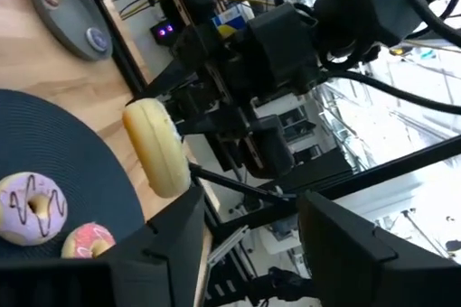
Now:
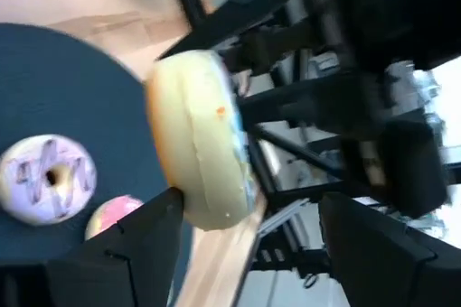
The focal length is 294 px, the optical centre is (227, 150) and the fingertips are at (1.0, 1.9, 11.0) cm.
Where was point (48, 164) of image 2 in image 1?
[31, 194]
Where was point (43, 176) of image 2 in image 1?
[27, 204]
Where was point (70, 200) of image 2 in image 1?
[49, 223]
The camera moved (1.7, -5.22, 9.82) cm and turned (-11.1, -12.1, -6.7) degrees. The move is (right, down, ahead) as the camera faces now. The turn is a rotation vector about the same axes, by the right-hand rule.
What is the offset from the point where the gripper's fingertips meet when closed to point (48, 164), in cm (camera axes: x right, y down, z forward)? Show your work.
Same point in image 1: (31, 194)
Lens distortion: small
With the camera's turn undone = (31, 194) rotated by (11.1, 12.1, 6.7) degrees = (111, 118)
Shift in x = 111 - 48 = 63 px
Pixels from centre = 111 - 227 = -116 px
Depth = (focal length × move right - pixels from centre × move ahead) / shift = (294 × 1.7 - (-116) × 9.82) / 63 = (499.8 - (-1139.12)) / 63 = 1638.92 / 63 = 26.0 cm
Right of the camera ≈ -16.0 cm
Down from the camera ≈ 1.3 cm
From the fingertips = (right, down, depth) - fingertips = (-16.0, 1.3, 26.0) - (1.0, 1.9, 11.0) = (-17.0, -0.6, 15.0) cm
Between the fingers? no
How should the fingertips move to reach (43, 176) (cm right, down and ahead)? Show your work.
Same point in image 1: (27, 204)
Lens distortion: small
With the camera's turn undone = (27, 204) rotated by (11.1, 12.1, 6.7) degrees = (108, 126)
Shift in x = 108 - 43 = 65 px
Pixels from centre = 108 - 227 = -119 px
Depth = (focal length × move right - pixels from centre × move ahead) / shift = (294 × 1.7 - (-119) × 9.82) / 65 = (499.8 - (-1168.58)) / 65 = 1668.38 / 65 = 25.7 cm
Right of the camera = (x - centre x) × depth / focal length = (43 - 227) × 25.7 / 294 = -16.1 cm
Down from the camera = (y - centre y) × depth / focal length = (176 - 150) × 25.7 / 294 = 2.3 cm
From the fingertips = (right, down, depth) - fingertips = (-16.1, 2.3, 25.7) - (1.0, 1.9, 11.0) = (-17.1, 0.4, 14.7) cm
Between the fingers? no
